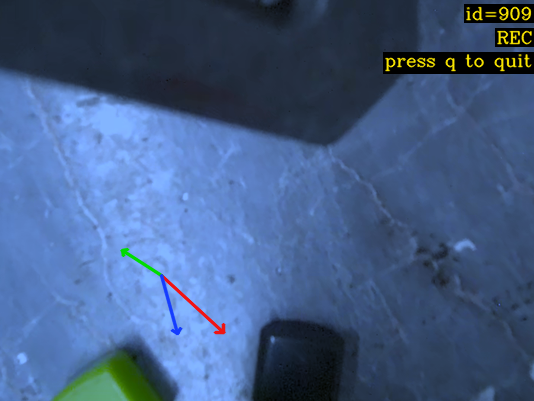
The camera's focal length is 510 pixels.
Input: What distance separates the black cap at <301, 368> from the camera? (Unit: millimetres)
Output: About 103 millimetres.
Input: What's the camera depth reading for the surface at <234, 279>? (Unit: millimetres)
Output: About 108 millimetres.
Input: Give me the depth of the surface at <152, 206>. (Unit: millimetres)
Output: About 108 millimetres.
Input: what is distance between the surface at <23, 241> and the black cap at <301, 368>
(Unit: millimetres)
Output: About 63 millimetres.
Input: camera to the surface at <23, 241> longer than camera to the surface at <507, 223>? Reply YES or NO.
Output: YES.
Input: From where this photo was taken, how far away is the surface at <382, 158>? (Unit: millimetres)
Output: About 97 millimetres.
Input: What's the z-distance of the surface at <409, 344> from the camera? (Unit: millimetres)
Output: About 104 millimetres.
